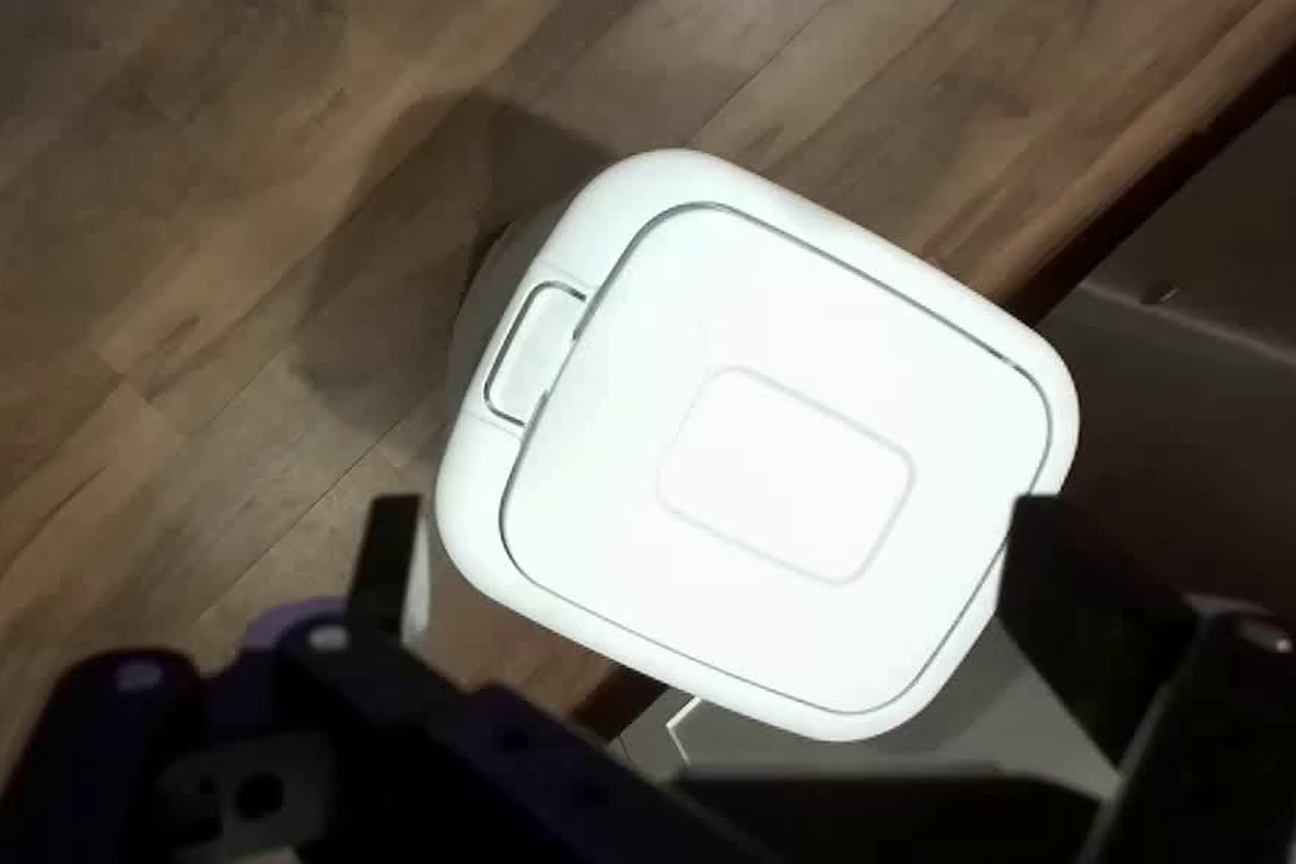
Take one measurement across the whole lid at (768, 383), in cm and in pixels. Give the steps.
True size ≈ 30.8 cm
Endpoints: (627, 666), (849, 222)
Size in pixels = √((849 - 627)² + (666 - 222)²) = 496 px
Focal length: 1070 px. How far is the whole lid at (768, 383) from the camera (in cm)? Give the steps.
Depth = focal length · true size / size in pixels = 1070 · 30.8 / 496 = 66.4 cm
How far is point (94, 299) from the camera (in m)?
1.196
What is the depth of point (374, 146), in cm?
120.1
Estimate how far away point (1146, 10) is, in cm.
126.8
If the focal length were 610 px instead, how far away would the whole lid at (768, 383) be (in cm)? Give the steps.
Depth = focal length · true size / size in pixels = 610 · 30.8 / 496 = 37.9 cm
